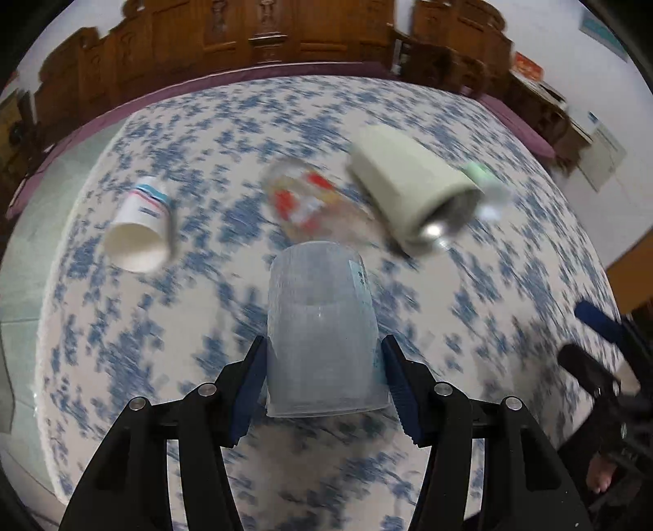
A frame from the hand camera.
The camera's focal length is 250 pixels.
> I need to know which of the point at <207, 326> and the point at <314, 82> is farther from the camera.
point at <314, 82>
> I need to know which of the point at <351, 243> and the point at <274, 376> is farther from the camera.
point at <351, 243>
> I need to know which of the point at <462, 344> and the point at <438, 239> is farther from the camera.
point at <438, 239>
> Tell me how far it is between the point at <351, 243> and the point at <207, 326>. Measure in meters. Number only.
0.153
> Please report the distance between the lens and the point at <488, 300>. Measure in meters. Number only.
0.223
